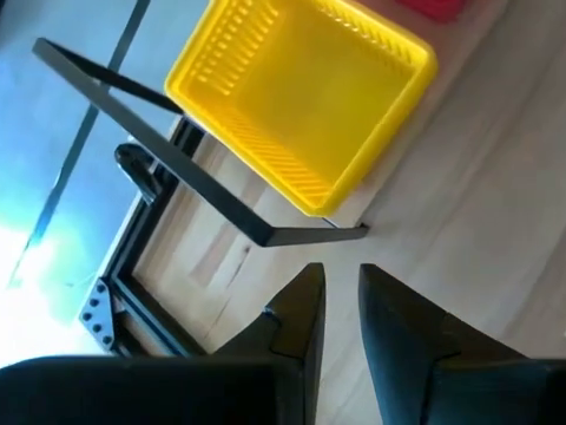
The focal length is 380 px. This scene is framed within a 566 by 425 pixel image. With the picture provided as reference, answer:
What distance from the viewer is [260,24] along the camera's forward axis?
29.8cm

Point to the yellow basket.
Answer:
[300,100]

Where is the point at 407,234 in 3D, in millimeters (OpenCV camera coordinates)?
(104, 18, 310)

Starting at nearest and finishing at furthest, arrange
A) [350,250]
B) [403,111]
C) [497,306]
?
[403,111], [497,306], [350,250]

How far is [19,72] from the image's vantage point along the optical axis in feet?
6.735

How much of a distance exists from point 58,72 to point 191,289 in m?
0.246

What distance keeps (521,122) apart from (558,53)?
5.4cm

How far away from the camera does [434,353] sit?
5.8 centimetres

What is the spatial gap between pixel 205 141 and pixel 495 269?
302mm

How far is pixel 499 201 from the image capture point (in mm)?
278

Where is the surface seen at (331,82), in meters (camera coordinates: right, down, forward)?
(0.038, -0.101, 0.293)

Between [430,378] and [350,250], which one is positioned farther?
[350,250]

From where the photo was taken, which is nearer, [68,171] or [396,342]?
[396,342]

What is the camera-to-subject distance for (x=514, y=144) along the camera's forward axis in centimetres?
27.4

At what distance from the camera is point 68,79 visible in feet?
0.759

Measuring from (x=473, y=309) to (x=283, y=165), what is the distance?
183 millimetres

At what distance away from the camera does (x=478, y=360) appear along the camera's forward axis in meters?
0.055

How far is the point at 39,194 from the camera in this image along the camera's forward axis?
6.438 feet
